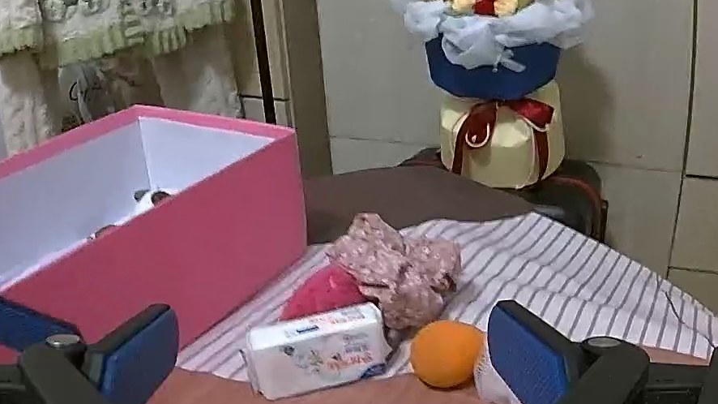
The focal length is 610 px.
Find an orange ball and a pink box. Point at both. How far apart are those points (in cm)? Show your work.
Orange ball: pixel (446, 348), depth ≈ 33.6 cm
Pink box: pixel (28, 217), depth ≈ 49.1 cm
Difference across the image ≈ 34.1 cm
Depth difference = 49.1 − 33.6 = 15.5 cm
Distance = √(difference across the image² + depth difference²) = √(34.1² + 15.5²) = 37.5 cm
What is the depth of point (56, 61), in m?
1.090
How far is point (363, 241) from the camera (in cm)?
39.5
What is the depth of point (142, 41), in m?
1.192
